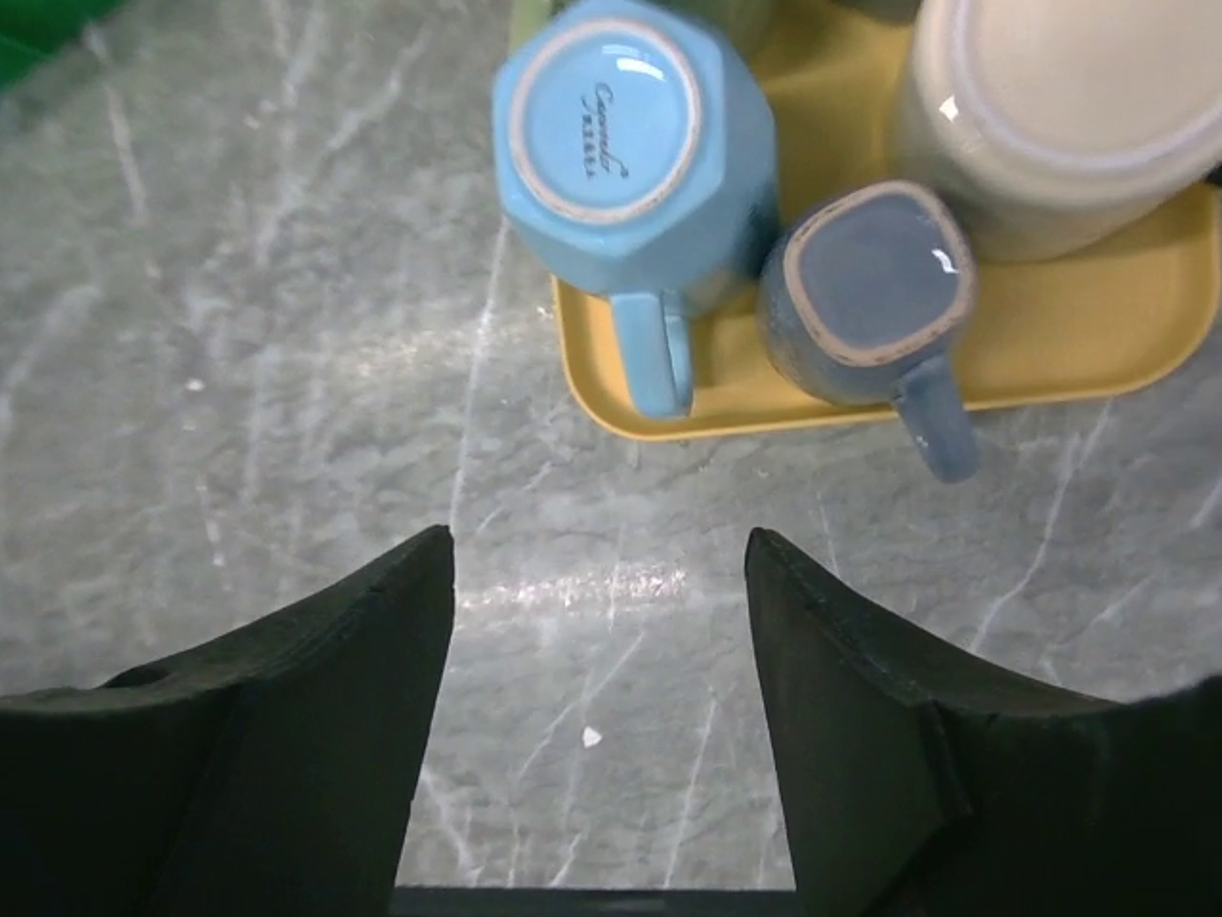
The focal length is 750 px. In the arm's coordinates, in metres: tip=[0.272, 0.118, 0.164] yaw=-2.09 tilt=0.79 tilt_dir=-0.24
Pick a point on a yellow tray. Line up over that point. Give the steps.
Yellow tray: at (1096, 323)
Where the gripper would land: (719, 456)
Offset right in the picture: about 0.129 m
Offset up in the picture: about 0.050 m
Picture right, in the arm's axes = (cos(yaw), sin(yaw)) = (cos(-2.09), sin(-2.09)) = (-0.496, -0.868)
Picture up, in the arm's axes = (-sin(yaw), cos(yaw)) = (0.868, -0.496)
Move = offset right * picture right + offset up * picture up = 0.129 * (-0.496, -0.868) + 0.050 * (0.868, -0.496) = (-0.021, -0.137) m
Goal = tip + move = (0.272, 0.118) + (-0.021, -0.137) = (0.251, -0.019) m
Distance to move = sqrt((-0.021)^2 + (-0.137)^2) = 0.139 m
Lined up before the move (within 0.02 m)? 0.139 >= 0.02, so no
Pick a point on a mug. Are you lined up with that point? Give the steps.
Mug: at (634, 128)
Where the gripper would land: (719, 456)
Offset right in the picture: about -0.004 m
Offset up in the picture: about 0.091 m
Picture right, in the arm's axes = (cos(yaw), sin(yaw)) = (cos(-2.09), sin(-2.09)) = (-0.496, -0.868)
Picture up, in the arm's axes = (-sin(yaw), cos(yaw)) = (0.868, -0.496)
Move = offset right * picture right + offset up * picture up = -0.004 * (-0.496, -0.868) + 0.091 * (0.868, -0.496) = (0.081, -0.042) m
Goal = tip + move = (0.272, 0.118) + (0.081, -0.042) = (0.353, 0.076) m
Distance to move = sqrt(0.081^2 + (-0.042)^2) = 0.091 m
Lined up (within 0.02 m)? 0.091 >= 0.02, so no
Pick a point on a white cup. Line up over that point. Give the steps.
White cup: at (1054, 115)
Where the gripper would land: (719, 456)
Offset right in the picture: about 0.092 m
Offset up in the picture: about 0.094 m
Picture right, in the arm's axes = (cos(yaw), sin(yaw)) = (cos(-2.09), sin(-2.09)) = (-0.496, -0.868)
Picture up, in the arm's axes = (-sin(yaw), cos(yaw)) = (0.868, -0.496)
Move = offset right * picture right + offset up * picture up = 0.092 * (-0.496, -0.868) + 0.094 * (0.868, -0.496) = (0.036, -0.126) m
Goal = tip + move = (0.272, 0.118) + (0.036, -0.126) = (0.308, -0.008) m
Distance to move = sqrt(0.036^2 + (-0.126)^2) = 0.131 m
Lined up before the move (within 0.02 m)? 0.131 >= 0.02, so no
